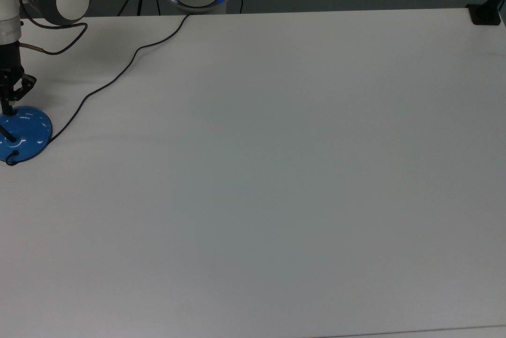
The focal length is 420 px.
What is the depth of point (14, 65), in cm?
81.7
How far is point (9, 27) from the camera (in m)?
0.756
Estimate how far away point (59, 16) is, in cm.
73.2
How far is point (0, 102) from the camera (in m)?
0.885
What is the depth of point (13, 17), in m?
0.756
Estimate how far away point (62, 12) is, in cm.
72.5
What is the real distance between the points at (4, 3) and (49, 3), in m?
0.088
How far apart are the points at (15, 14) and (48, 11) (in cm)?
8.7
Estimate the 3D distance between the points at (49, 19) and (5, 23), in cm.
8.0
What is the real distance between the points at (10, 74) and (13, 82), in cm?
1.9
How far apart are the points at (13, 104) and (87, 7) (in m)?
0.293
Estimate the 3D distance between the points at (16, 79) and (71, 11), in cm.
21.2
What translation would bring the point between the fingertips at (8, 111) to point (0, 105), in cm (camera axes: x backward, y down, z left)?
2.1, -1.1, 0.5
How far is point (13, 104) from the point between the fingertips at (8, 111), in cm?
2.8
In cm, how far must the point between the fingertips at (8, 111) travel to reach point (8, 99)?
4.6
